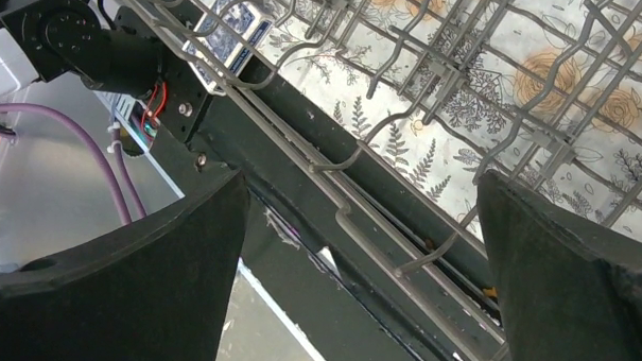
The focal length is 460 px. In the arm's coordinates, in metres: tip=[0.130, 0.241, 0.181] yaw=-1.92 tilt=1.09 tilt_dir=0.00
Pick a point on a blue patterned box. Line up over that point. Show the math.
Blue patterned box: at (245, 17)
Where the gripper would land: (511, 175)
Offset right in the image: about -0.222 m
Offset up in the image: about 0.139 m
Image right, in the arm's axes = (cos(yaw), sin(yaw)) = (cos(-1.92), sin(-1.92)) = (-0.342, -0.940)
Image up, in the arm's axes = (-sin(yaw), cos(yaw)) = (0.940, -0.342)
Move = offset right * image right + offset up * image up = -0.222 * (-0.342, -0.940) + 0.139 * (0.940, -0.342) = (0.207, 0.161) m
New position = tip + move = (0.130, 0.241) + (0.207, 0.161) = (0.337, 0.402) m
Length of the move = sqrt(0.207^2 + 0.161^2) = 0.262 m
Lined up before the move (within 0.02 m)? 0.262 >= 0.02, so no
